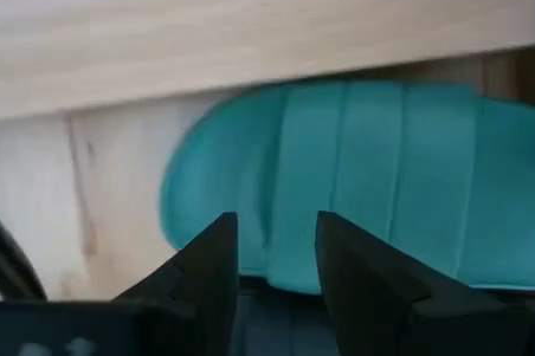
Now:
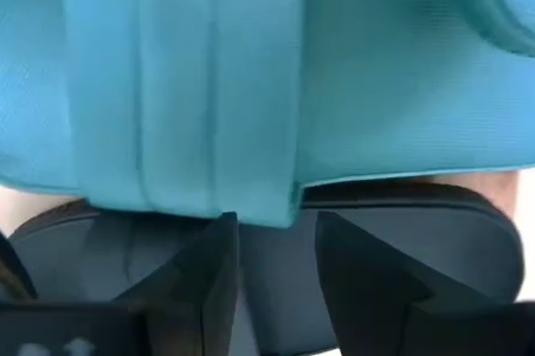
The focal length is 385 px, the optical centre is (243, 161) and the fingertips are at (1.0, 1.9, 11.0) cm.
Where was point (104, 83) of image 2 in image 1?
[305, 190]
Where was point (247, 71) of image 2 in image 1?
[428, 192]
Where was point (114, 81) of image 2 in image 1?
[314, 189]
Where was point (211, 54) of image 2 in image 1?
[399, 178]
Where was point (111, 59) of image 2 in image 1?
[314, 174]
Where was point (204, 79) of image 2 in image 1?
[391, 196]
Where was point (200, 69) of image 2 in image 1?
[389, 188]
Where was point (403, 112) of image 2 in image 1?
[534, 234]
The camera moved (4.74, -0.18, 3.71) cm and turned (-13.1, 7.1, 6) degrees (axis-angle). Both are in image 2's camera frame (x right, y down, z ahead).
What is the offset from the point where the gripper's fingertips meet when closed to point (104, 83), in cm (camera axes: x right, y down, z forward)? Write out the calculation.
Match in image 1: (305, 190)
Lens distortion: small
Corrected for the turn = (305, 190) rotated by (13.1, -7.1, -6) degrees = (255, 98)
Parallax in x = 255 - 104 = 151 px
Pixels from centre = 255 - 243 = 12 px
Depth = (focal length * move right - pixels from centre * move ahead) / parallax = (385 * 4.74 - 12 * 3.71) / 151 = (1824.9 - 44.52) / 151 = 1780.38 / 151 = 11.8 cm
Right of the camera = (x - centre x) * depth / focal length = (104 - 243) * 11.8 / 385 = -4.3 cm
Down from the camera = (y - centre y) * depth / focal length = (83 - 161) * 11.8 / 385 = -2.4 cm
Offset = (right, down, depth) - fingertips = (-4.3, -2.4, 11.8) - (1.0, 1.9, 11.0) = (-5.3, -4.3, 0.8) cm
Would closing now pinch that exact spot? no
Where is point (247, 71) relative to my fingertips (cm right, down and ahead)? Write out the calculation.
Match in image 1: (428, 192)
Lens distortion: small
Corrected for the turn = (428, 192) rotated by (13.1, -7.1, -6) degrees = (372, 88)
Parallax in x = 372 - 247 = 125 px
Pixels from centre = 372 - 243 = 129 px
Depth = (focal length * move right - pixels from centre * move ahead) / parallax = (385 * 4.74 - 129 * 3.71) / 125 = (1824.9 - 478.59) / 125 = 1346.31 / 125 = 10.8 cm
Right of the camera = (x - centre x) * depth / focal length = (247 - 243) * 10.8 / 385 = 0.1 cm
Down from the camera = (y - centre y) * depth / focal length = (71 - 161) * 10.8 / 385 = -2.5 cm
Offset = (right, down, depth) - fingertips = (0.1, -2.5, 10.8) - (1.0, 1.9, 11.0) = (-0.9, -4.4, -0.2) cm
Would closing now pinch that exact spot? no
